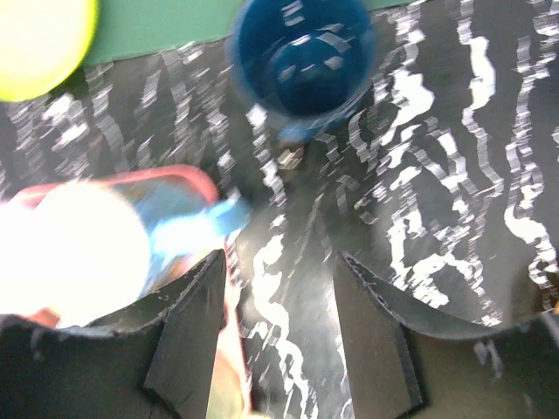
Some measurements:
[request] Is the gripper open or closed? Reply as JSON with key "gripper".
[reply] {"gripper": "open"}
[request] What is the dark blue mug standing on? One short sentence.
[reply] The dark blue mug is on the black-and-white marbled surface.
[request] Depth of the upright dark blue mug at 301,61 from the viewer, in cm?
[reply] ~27.2 centimeters
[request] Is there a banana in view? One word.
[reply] No
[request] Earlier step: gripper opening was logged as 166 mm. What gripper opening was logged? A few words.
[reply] It was 166 mm.
